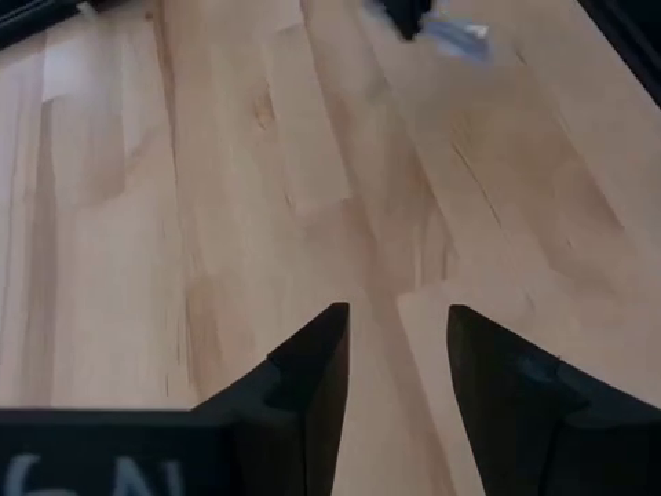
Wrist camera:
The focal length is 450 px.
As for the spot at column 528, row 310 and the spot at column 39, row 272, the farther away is the spot at column 39, row 272.
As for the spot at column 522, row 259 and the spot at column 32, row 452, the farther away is the spot at column 522, row 259.
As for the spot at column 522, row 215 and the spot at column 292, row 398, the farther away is the spot at column 522, row 215.
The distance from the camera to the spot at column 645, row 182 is 251 mm.
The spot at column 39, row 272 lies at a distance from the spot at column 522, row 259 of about 374 mm.
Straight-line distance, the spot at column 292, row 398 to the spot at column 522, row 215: 242 mm.
